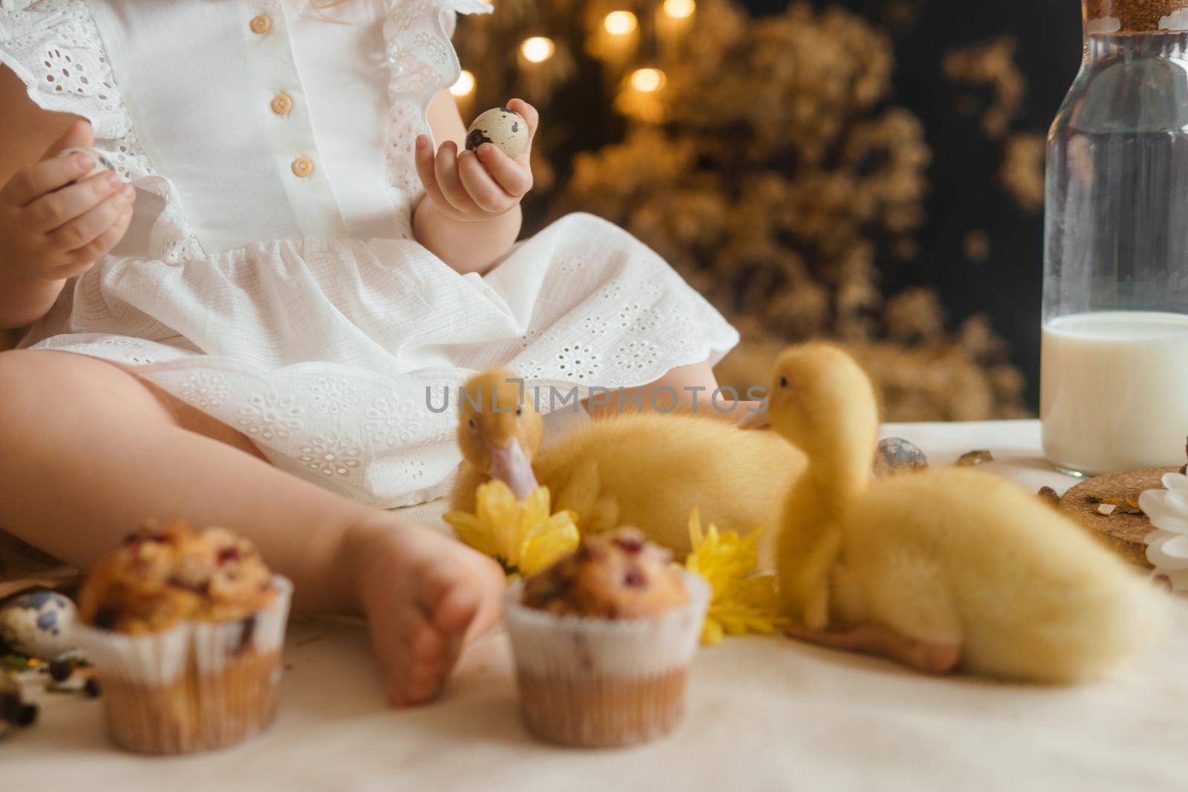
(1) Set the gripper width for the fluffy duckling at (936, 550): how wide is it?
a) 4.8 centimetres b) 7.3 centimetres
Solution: b) 7.3 centimetres
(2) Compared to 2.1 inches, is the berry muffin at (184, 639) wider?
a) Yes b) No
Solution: a) Yes
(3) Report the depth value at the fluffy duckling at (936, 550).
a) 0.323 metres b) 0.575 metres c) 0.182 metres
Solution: b) 0.575 metres
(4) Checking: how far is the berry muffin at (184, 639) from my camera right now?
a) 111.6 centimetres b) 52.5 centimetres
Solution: b) 52.5 centimetres
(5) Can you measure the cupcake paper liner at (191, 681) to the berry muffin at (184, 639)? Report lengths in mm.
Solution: 15 millimetres
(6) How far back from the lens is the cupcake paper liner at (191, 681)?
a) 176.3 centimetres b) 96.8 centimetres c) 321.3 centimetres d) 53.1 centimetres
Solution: d) 53.1 centimetres
